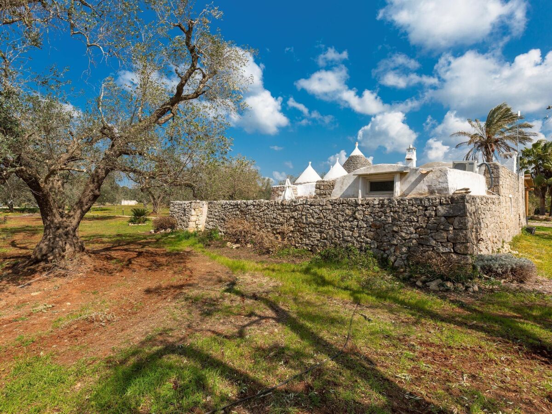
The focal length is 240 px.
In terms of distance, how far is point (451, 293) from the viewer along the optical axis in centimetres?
563

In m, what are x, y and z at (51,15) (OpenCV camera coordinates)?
(-5.38, -4.59, 5.77)

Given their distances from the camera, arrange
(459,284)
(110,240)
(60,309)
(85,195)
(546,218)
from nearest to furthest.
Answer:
(60,309) < (459,284) < (85,195) < (110,240) < (546,218)

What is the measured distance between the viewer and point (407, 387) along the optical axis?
2758 millimetres

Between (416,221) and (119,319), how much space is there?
760cm

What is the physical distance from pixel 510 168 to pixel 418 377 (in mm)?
15783

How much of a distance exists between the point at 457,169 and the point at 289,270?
6861mm

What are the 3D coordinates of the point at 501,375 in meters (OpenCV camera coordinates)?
(2.78, 2.08, 2.98)

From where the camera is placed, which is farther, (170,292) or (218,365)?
(170,292)

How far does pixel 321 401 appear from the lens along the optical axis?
2.55 metres

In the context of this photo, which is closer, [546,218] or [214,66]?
[214,66]

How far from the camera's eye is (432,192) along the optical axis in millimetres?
8945

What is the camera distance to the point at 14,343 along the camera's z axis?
11.6 feet

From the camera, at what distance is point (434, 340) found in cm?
375

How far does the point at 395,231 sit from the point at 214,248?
759 centimetres

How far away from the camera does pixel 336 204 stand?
8.72 meters

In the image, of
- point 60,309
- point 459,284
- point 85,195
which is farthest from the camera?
point 85,195

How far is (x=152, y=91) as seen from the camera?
7.21 meters

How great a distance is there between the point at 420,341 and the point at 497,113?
24871mm

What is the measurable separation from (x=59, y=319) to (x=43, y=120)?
4513 millimetres

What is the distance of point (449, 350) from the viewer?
350cm

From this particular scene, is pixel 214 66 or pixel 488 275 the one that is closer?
pixel 488 275

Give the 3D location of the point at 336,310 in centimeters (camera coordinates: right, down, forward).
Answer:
(123, 208, 487)
